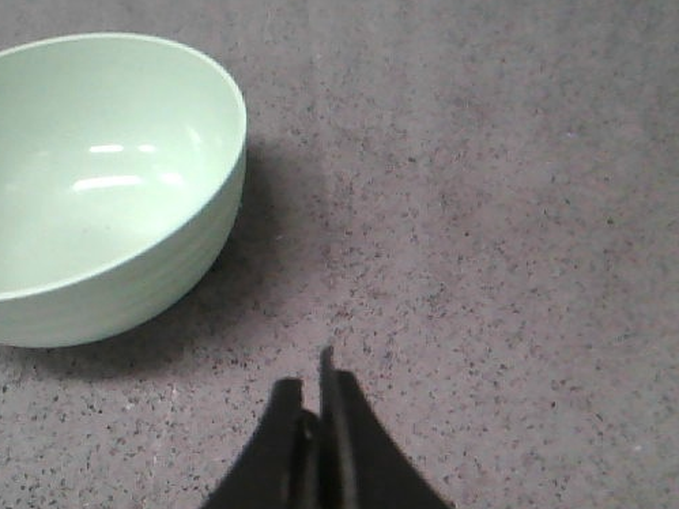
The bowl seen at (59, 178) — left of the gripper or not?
Yes.
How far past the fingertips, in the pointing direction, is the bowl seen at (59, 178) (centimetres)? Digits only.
30.3
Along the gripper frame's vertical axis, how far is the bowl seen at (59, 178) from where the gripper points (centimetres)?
3.7 down
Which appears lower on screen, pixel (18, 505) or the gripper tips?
Pixel (18, 505).
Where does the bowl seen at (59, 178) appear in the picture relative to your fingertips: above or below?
Above.
